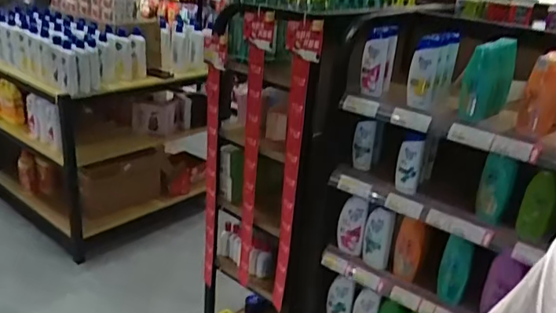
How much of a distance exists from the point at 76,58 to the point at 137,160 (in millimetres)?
662

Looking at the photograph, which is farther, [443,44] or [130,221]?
[130,221]

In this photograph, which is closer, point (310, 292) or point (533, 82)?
point (533, 82)

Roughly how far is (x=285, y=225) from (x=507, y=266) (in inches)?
24.17

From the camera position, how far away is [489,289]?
124.8cm

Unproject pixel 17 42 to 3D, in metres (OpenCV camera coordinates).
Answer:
(-1.293, -0.568, 2.542)

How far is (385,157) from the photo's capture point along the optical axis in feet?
4.597

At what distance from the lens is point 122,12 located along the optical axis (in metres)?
2.677

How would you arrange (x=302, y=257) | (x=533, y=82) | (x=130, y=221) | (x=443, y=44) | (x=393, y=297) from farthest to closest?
(x=130, y=221)
(x=302, y=257)
(x=393, y=297)
(x=443, y=44)
(x=533, y=82)

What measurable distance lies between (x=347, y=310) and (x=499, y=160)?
0.720 meters

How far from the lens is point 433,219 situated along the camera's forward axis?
124.6cm

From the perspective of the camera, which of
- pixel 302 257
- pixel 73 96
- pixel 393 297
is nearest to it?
pixel 393 297

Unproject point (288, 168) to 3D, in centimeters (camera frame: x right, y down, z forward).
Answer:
(3.0, 3.5, 147.0)

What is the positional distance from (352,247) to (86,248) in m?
1.776

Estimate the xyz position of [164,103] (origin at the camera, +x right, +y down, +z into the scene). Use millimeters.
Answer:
(-624, -291, 2813)

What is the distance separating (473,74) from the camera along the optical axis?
3.842ft

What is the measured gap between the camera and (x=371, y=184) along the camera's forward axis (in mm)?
1380

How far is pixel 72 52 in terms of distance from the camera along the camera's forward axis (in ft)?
7.104

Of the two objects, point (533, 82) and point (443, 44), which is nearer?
point (533, 82)

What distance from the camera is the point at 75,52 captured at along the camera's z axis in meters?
2.178

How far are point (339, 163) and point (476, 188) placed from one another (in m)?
0.391

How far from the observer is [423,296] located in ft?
4.436

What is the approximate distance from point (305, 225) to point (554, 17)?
3.142 feet
